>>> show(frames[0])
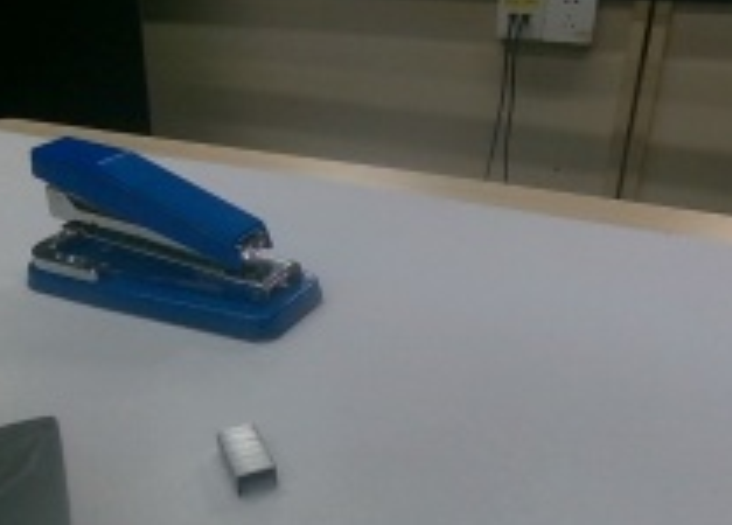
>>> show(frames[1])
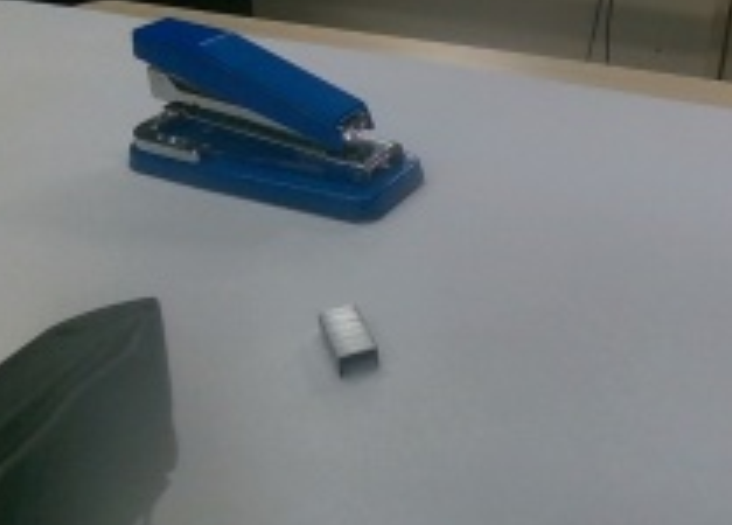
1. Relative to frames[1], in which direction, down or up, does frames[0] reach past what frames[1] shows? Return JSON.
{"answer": "up"}
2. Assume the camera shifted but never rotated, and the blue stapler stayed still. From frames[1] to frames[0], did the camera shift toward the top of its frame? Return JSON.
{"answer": "yes"}
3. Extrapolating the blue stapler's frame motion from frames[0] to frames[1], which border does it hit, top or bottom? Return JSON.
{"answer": "top"}
